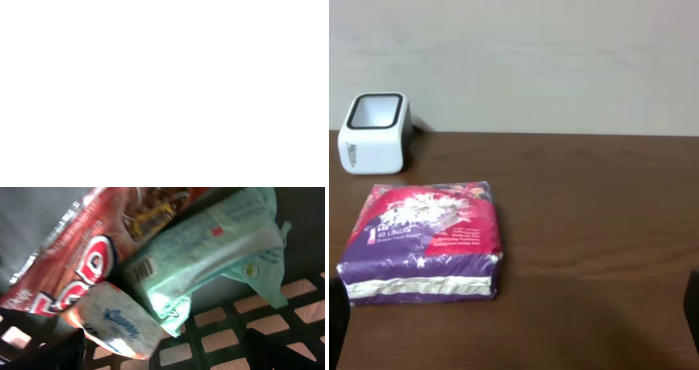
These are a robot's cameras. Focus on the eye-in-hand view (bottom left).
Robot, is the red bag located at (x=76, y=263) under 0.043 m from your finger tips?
no
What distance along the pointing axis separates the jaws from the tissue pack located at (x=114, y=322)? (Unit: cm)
0.7 cm
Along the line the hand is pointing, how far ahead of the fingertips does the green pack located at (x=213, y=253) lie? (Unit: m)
0.019 m
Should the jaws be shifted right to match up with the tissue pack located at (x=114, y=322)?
no
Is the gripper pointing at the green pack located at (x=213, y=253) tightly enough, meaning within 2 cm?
no
